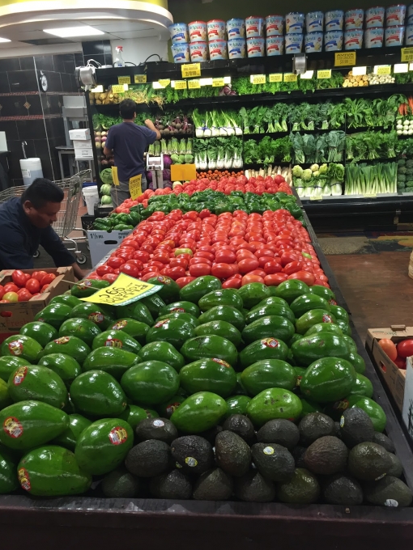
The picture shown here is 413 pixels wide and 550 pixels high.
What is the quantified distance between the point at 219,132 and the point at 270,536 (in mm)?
6935

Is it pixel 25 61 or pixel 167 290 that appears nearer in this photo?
pixel 167 290

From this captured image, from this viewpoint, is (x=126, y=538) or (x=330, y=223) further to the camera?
(x=330, y=223)

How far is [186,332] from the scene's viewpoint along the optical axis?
5.80 ft

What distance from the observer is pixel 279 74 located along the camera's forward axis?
6949 mm

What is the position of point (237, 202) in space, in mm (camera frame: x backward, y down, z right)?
(-4662, -724, 312)

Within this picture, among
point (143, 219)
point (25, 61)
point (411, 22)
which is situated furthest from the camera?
point (25, 61)

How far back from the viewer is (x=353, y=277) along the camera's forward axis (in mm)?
5660

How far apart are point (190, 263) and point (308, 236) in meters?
1.32

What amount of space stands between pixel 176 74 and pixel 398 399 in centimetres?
602

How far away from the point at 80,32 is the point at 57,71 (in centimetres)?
740

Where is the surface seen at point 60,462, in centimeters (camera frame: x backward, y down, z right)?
(-125, 50, -39)

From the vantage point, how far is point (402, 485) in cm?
121

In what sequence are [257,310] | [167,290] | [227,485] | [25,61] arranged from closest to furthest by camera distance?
1. [227,485]
2. [257,310]
3. [167,290]
4. [25,61]

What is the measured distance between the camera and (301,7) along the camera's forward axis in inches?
308

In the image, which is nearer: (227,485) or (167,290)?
(227,485)

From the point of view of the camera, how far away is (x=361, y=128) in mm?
7588

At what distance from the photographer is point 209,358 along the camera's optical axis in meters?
1.54

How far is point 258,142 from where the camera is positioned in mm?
7732

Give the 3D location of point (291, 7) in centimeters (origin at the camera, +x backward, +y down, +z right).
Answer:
(-783, -449, 143)

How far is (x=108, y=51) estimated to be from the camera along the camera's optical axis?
7654mm

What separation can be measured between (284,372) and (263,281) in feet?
3.47

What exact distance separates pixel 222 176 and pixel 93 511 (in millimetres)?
6667
